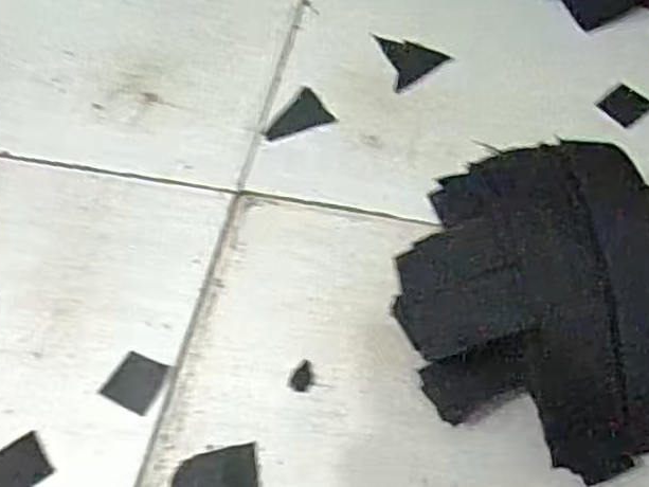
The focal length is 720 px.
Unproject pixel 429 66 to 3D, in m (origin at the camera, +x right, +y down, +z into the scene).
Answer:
(0.092, -0.155, 0.624)

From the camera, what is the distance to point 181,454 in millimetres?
471

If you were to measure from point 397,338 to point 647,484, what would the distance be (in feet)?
0.595

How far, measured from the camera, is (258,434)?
18.73 inches

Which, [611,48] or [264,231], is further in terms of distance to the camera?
[611,48]

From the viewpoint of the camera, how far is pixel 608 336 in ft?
1.527

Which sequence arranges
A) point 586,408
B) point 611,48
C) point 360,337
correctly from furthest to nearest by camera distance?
point 611,48 > point 360,337 > point 586,408

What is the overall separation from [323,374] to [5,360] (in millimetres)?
223

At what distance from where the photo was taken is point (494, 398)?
0.467 meters

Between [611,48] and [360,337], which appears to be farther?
[611,48]

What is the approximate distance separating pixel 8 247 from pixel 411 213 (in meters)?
0.311

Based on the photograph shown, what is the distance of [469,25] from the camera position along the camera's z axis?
2.091 ft

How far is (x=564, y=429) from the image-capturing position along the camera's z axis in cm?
45.4

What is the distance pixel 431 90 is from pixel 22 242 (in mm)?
352

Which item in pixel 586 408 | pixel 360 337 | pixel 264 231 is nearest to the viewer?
pixel 586 408

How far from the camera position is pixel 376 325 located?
506mm

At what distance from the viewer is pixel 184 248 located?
0.550 m

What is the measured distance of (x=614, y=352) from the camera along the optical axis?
0.462 m

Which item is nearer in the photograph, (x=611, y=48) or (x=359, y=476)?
(x=359, y=476)

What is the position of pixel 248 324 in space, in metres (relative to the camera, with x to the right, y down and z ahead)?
(-0.055, 0.058, 0.516)

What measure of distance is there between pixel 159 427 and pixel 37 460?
0.266 feet

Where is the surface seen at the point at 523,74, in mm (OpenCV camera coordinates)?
(172, -146, 613)

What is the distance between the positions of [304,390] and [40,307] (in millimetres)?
204
